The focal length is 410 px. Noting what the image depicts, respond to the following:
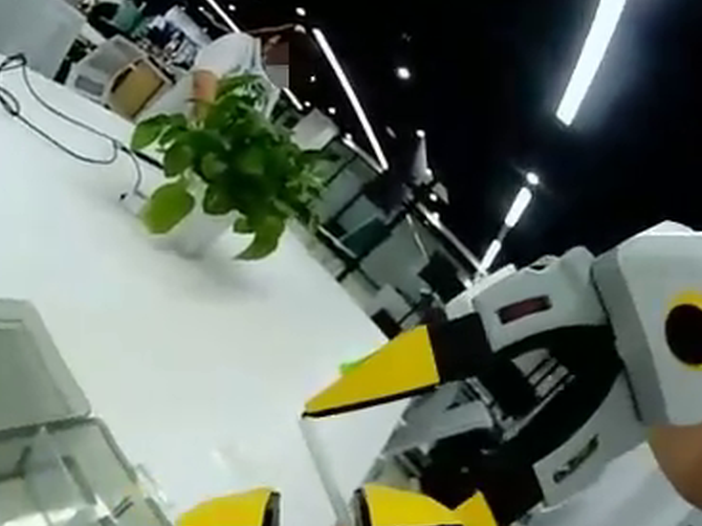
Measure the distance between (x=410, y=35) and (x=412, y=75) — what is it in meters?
0.598

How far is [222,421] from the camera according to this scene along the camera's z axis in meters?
0.396

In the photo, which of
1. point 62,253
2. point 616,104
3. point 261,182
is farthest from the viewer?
point 616,104

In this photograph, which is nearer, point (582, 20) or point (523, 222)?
point (582, 20)

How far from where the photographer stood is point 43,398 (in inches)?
7.82

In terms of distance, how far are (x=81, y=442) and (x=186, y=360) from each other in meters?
0.230

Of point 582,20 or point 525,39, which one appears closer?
point 582,20

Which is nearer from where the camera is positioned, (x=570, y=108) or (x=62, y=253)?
(x=62, y=253)

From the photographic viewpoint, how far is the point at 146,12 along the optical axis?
2.827 m

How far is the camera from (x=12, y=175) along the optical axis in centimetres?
38.1

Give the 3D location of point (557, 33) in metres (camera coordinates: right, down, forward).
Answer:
(1.608, -1.800, 2.437)

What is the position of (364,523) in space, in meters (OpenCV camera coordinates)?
(0.005, 0.062, 0.082)

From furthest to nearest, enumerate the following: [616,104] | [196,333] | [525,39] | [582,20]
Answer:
[525,39] > [616,104] > [582,20] > [196,333]

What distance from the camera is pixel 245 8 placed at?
4776 millimetres

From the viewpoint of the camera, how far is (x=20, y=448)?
0.155 m

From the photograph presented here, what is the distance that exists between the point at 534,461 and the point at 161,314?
456mm

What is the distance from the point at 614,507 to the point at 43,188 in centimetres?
262.3

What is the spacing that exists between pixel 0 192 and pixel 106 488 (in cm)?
37.5

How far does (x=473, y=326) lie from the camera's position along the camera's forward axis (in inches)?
5.42

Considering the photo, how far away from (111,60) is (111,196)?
2374 mm

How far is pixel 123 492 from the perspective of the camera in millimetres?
194

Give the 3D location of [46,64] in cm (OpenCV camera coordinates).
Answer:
(-80.3, -58.8, 77.4)

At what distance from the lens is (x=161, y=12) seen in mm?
2944
